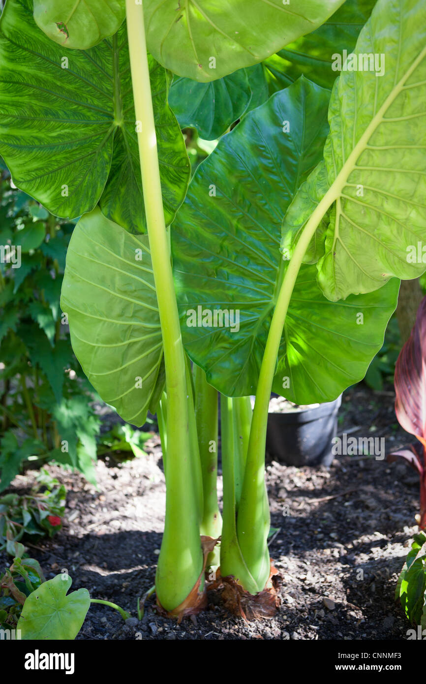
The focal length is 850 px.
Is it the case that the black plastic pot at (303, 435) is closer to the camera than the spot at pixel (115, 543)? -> no
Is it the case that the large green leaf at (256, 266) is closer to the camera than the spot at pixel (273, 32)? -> no
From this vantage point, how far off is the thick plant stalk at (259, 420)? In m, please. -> The z-distance from the camera to the thick plant stalk at (259, 420) is 1.6 metres.
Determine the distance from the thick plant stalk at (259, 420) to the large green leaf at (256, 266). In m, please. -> Going straight from the thick plant stalk at (259, 420) to the large green leaf at (256, 266) covers 0.3 metres.
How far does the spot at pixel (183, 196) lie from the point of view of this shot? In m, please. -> Seen from the camera, the spot at pixel (183, 196) lies at a depth of 1.6 metres.
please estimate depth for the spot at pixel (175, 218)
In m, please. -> The camera depth at the spot at pixel (175, 218) is 1.7 metres.
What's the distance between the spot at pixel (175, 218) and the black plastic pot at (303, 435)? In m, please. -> From the spot at pixel (175, 218) to the black plastic pot at (303, 435) it is 1.1 metres.
